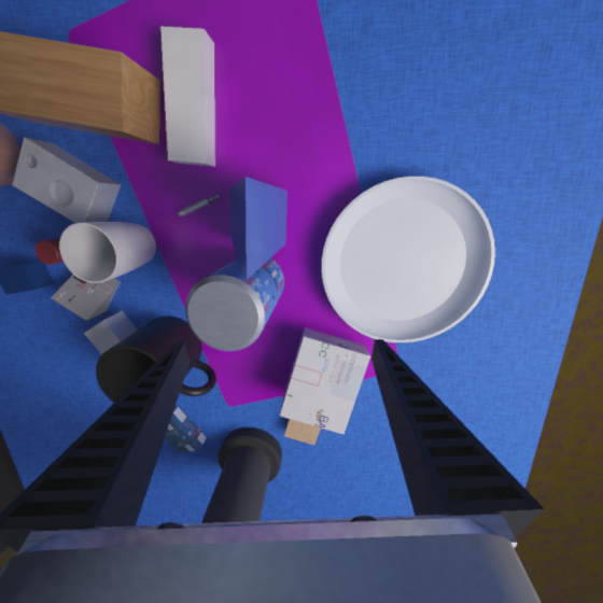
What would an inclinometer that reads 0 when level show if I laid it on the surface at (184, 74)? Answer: approximately 0°
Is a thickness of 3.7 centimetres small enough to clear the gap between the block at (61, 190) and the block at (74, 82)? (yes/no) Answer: no
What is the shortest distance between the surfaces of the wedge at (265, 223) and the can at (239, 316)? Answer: approximately 1.2 centimetres
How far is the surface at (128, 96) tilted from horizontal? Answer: approximately 90°
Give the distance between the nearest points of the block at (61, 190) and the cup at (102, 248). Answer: approximately 1.3 centimetres
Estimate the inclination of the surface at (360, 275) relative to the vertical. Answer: approximately 90°
